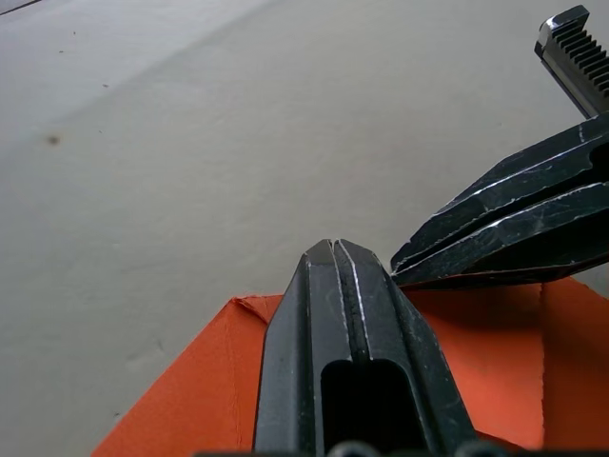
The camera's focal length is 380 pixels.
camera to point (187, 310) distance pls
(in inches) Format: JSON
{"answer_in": 4}
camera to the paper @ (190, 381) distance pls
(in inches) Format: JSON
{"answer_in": 3}
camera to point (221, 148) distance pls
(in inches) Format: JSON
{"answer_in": 5}
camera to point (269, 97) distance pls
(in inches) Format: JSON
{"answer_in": 5}
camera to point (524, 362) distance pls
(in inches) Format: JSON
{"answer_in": 4}
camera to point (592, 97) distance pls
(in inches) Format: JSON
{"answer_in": 4}
